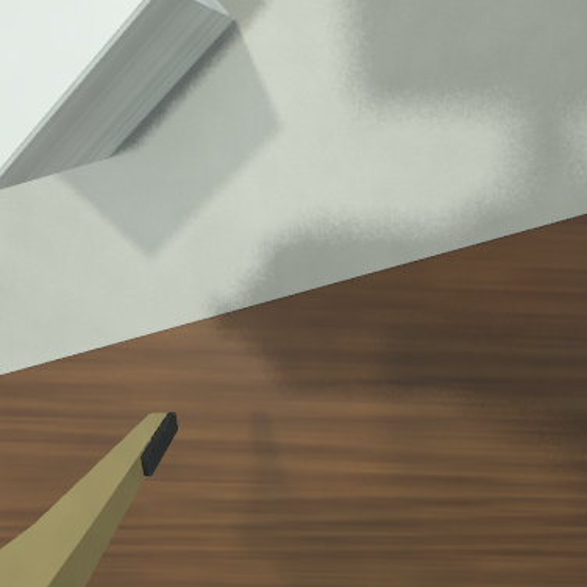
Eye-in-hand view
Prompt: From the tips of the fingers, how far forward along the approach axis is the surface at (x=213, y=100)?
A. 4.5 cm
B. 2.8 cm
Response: A. 4.5 cm

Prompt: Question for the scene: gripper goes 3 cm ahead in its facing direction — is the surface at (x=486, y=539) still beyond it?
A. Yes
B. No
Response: A. Yes

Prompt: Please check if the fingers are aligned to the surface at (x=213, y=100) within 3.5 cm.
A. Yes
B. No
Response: B. No

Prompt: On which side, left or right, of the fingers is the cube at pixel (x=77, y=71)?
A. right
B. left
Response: B. left

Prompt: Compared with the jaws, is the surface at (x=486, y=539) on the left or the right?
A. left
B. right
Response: B. right

